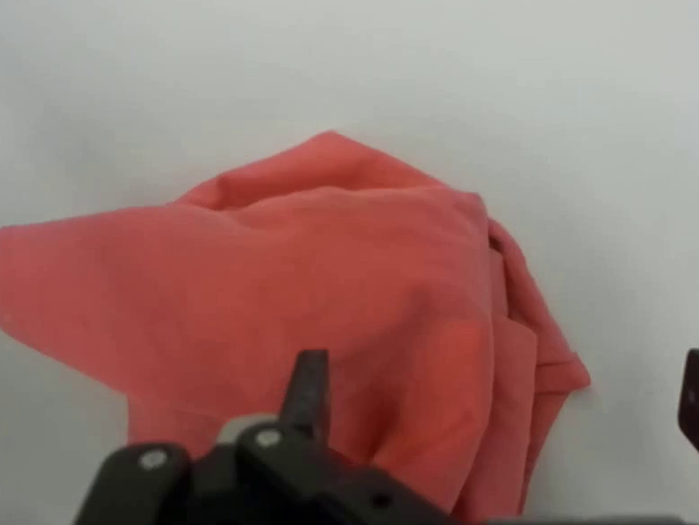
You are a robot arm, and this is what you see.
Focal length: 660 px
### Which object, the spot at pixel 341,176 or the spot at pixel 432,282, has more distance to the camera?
the spot at pixel 341,176

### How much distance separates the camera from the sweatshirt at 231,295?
197 millimeters

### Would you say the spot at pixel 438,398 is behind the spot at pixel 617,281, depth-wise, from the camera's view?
no

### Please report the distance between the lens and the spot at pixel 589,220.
260 millimeters

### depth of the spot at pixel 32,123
258 millimeters

